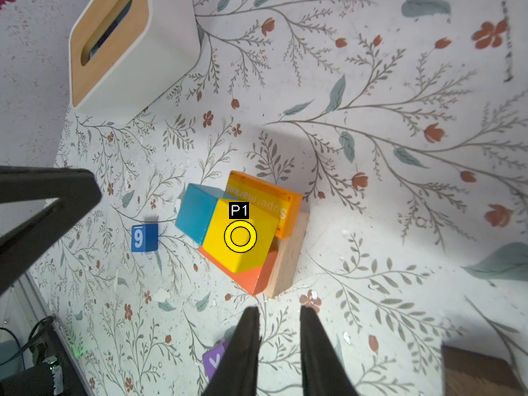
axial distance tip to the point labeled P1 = 0.042 m
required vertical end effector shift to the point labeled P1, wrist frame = Up by 0.006 m
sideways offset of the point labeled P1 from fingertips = Left by 0.020 m
